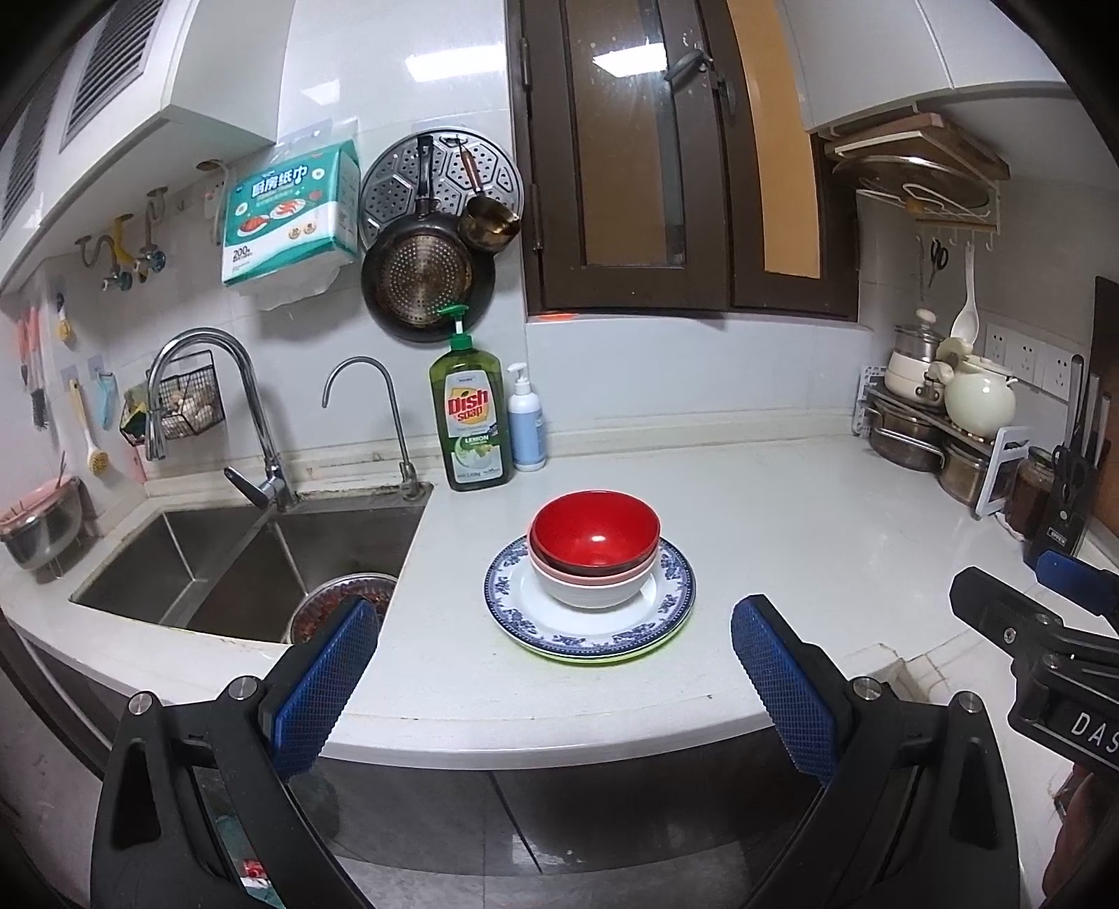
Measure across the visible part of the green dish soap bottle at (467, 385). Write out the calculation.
True size ≈ 27.8 cm
Edges: (455, 304), (483, 488)
Size in the image = sqrt((483 - 455)^2 + (488 - 304)^2) = 186 px
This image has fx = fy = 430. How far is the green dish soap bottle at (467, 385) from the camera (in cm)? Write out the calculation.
Depth = focal length * true size / size in the image = 430 * 27.8 / 186 = 64.3 cm
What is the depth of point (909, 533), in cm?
45.1
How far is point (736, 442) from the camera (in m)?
0.76
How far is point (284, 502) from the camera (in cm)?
66.0
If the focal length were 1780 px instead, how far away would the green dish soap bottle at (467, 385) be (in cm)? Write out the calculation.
Depth = focal length * true size / size in the image = 1780 * 27.8 / 186 = 266.0 cm
